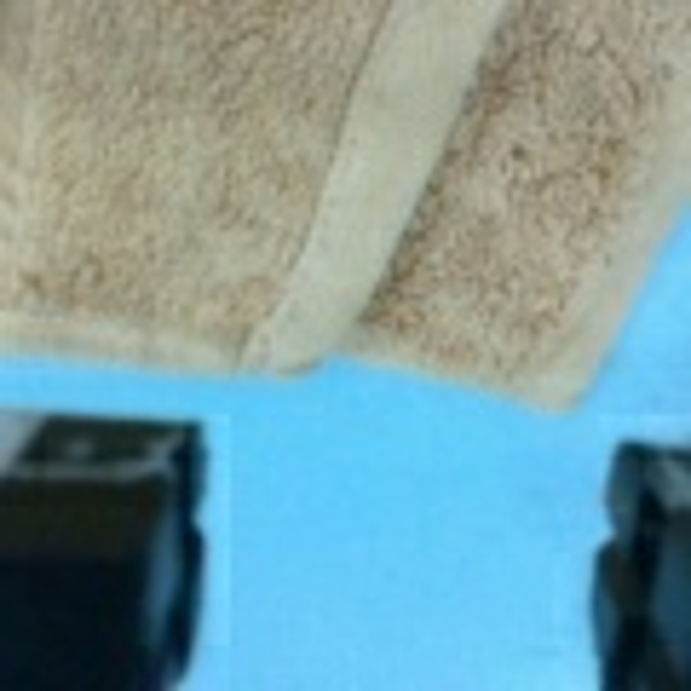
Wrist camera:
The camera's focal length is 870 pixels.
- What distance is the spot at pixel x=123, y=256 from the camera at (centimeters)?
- 13.8 cm.
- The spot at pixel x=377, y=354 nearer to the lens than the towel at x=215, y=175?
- Nope.
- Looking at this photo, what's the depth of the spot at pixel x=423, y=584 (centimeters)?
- 20.7 cm.
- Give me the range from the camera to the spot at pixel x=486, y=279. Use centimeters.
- 15.3 cm.
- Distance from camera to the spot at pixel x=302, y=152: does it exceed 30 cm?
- Nope.
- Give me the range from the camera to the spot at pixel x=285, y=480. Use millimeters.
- 188 mm.
